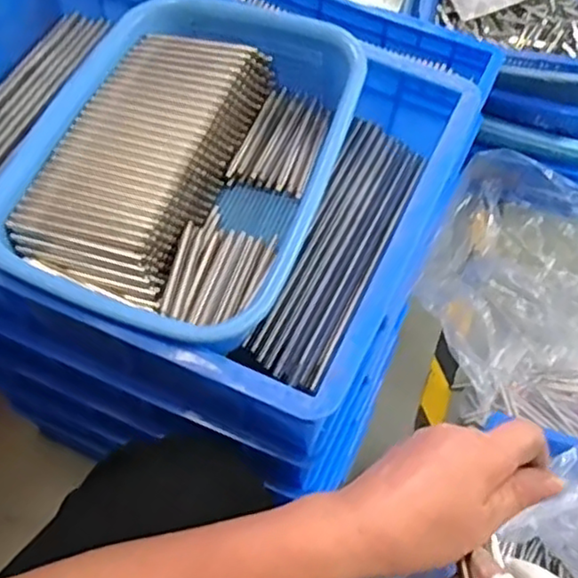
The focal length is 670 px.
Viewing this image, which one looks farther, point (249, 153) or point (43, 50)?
point (43, 50)

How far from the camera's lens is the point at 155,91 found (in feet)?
1.769

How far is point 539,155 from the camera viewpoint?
3.339ft

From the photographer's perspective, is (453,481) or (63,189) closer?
(453,481)

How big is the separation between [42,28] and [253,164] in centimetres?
25.5

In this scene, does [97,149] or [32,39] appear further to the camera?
[32,39]

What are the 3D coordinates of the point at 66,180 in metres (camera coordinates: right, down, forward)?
(-0.157, -0.075, 0.486)

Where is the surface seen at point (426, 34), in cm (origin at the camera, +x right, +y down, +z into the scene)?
(17.7, -32.3, 87.9)

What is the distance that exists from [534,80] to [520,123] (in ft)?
0.240

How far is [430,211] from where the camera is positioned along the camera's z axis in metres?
0.470

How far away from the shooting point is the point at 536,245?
1.025 metres

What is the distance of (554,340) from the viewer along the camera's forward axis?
908 mm

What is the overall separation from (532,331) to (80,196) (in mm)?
676

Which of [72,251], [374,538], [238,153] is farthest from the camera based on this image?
[238,153]

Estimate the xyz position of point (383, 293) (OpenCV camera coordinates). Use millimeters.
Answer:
(62, 4, 435)

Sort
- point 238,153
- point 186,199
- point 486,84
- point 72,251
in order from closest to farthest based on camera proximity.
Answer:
1. point 72,251
2. point 186,199
3. point 238,153
4. point 486,84

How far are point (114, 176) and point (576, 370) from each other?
26.98 inches

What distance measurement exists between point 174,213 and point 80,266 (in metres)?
0.076

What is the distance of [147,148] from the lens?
513 mm

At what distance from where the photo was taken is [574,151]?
100.3cm

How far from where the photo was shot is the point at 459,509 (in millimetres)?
332

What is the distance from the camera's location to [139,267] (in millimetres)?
450

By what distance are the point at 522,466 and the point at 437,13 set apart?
80.1 centimetres
